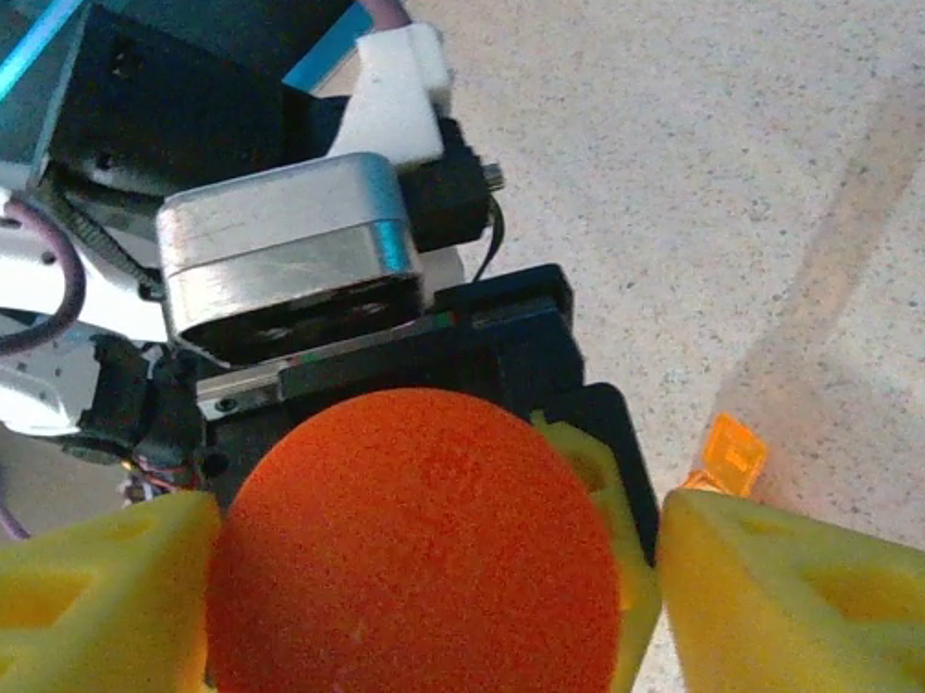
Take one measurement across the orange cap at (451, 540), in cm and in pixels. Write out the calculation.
Real size ≈ 4.4 cm
Edge pixels: (219, 540), (607, 540)
Size in pixels = 607 - 219 = 388 px
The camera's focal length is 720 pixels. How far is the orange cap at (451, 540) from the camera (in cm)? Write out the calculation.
Depth = focal length · real size / size in pixels = 720 · 4.4 / 388 = 8.2 cm
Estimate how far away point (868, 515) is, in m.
0.334
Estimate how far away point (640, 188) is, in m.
0.470
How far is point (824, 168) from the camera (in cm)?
40.6
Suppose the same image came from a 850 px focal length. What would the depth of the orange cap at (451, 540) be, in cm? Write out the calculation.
Depth = focal length · real size / size in pixels = 850 · 4.4 / 388 = 9.6 cm
